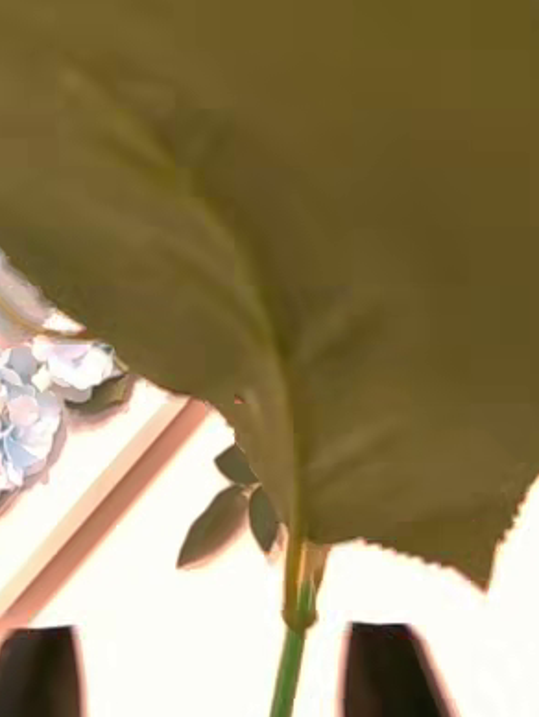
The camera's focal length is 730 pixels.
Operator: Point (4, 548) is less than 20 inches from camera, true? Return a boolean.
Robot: False
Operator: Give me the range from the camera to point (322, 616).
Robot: 463 millimetres
